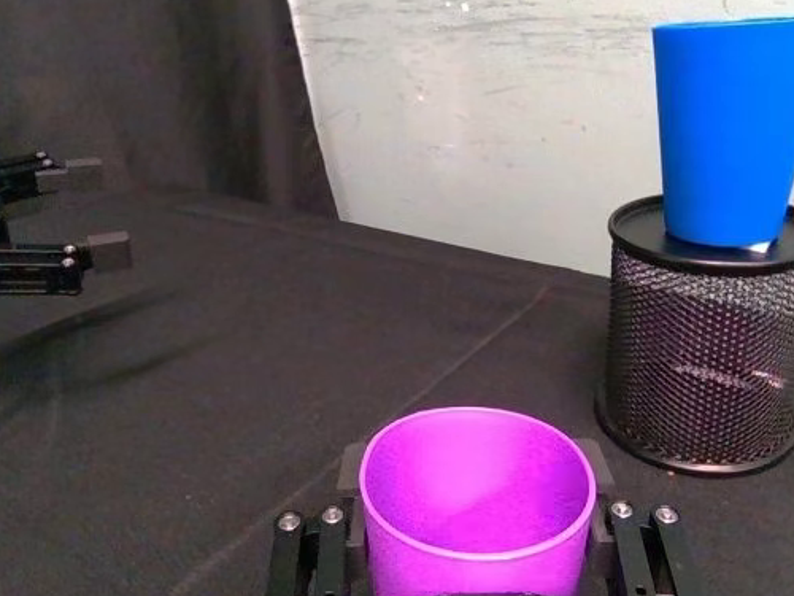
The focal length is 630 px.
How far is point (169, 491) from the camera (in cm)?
27.3
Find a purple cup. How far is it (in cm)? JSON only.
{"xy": [478, 495], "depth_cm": 16.6}
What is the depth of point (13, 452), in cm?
30.7
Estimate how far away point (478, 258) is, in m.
0.494
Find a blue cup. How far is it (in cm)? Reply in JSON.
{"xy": [739, 81], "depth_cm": 21.2}
